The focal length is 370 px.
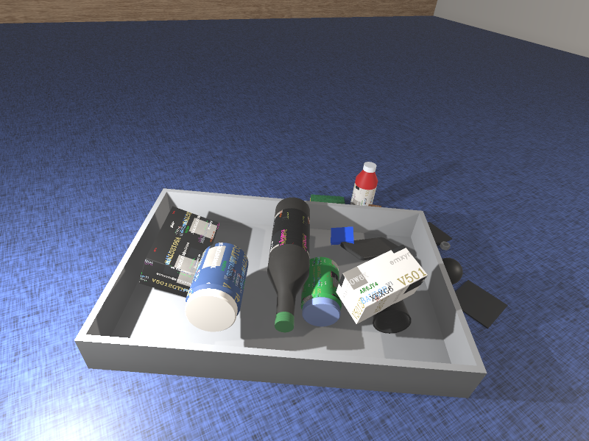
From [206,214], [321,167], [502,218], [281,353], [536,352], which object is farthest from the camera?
[321,167]

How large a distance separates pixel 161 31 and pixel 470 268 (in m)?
2.340

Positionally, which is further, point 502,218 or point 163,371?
point 502,218

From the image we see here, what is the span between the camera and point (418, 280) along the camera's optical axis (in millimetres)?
591

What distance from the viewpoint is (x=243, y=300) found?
698 millimetres

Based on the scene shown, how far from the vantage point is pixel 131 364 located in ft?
1.849

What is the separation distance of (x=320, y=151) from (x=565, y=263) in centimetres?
72.9

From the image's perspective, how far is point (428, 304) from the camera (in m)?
0.727

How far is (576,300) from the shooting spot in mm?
769

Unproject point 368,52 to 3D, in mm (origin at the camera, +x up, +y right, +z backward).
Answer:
(1053, 463, -2306)

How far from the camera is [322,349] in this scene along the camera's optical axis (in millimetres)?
630

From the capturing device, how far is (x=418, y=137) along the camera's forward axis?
53.49 inches

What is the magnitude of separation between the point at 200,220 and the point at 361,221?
366 mm

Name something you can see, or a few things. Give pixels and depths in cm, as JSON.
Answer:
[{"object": "bottle", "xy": [365, 185], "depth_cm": 89.2}, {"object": "tile", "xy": [479, 303], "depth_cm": 73.9}]

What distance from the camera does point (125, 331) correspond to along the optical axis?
0.628 metres

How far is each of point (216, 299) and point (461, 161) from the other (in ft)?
3.341

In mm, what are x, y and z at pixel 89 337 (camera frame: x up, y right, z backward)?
(-170, -297, -534)

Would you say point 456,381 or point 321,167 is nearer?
point 456,381
